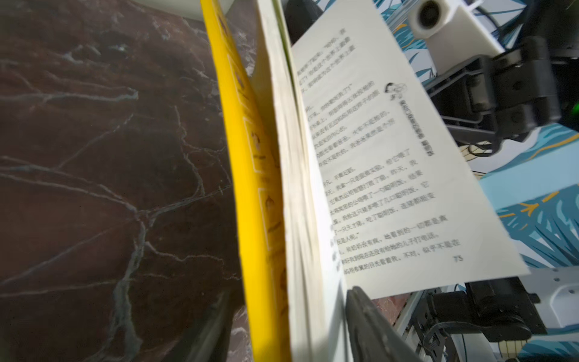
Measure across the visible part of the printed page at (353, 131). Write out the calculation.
Actual size ≈ 21.0 cm
Edges: (300, 39), (442, 285)
Size in pixels = √((442 − 300)² + (285 − 39)²) = 284 px
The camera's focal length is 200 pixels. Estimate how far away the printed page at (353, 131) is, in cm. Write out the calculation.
Distance = focal length × actual size / size in pixels = 200 × 21.0 / 284 = 14.8 cm
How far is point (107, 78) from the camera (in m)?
0.172
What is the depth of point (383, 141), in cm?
15.4
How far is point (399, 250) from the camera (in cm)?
15.5
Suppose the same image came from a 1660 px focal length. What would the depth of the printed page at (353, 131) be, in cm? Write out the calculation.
Distance = focal length × actual size / size in pixels = 1660 × 21.0 / 284 = 122.7 cm
